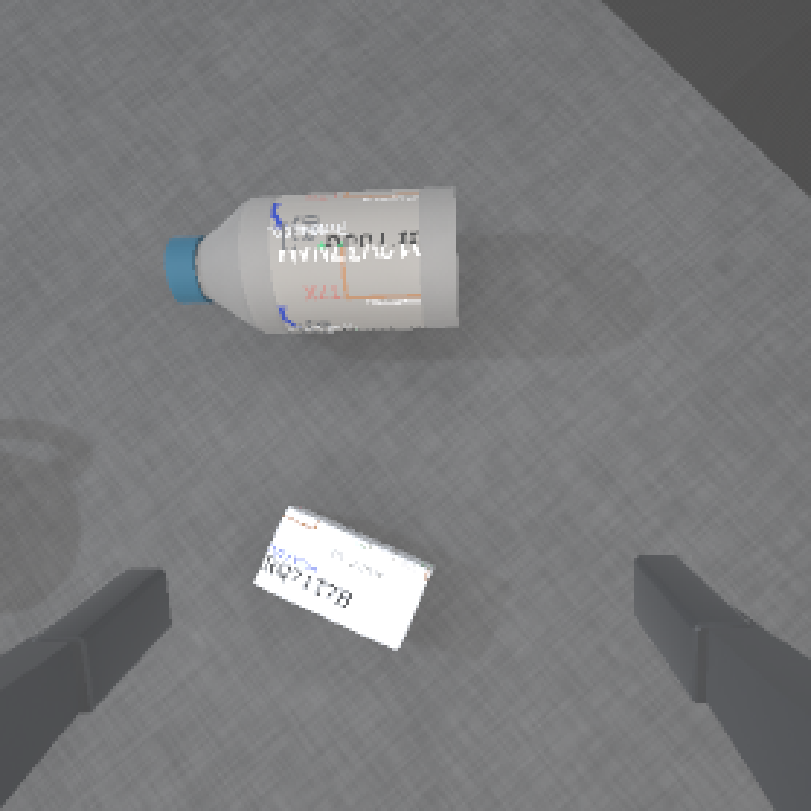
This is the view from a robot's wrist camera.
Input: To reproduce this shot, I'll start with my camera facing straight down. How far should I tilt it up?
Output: ~12°
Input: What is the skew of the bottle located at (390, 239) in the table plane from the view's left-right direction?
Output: ~1°
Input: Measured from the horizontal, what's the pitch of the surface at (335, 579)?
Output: ~0°
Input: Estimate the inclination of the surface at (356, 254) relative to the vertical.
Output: ~73°
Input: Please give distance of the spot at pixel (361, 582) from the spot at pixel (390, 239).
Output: ~143 millimetres
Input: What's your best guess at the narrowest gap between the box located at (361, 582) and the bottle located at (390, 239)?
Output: ~78 millimetres
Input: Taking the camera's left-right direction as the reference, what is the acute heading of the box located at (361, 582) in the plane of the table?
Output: ~23°
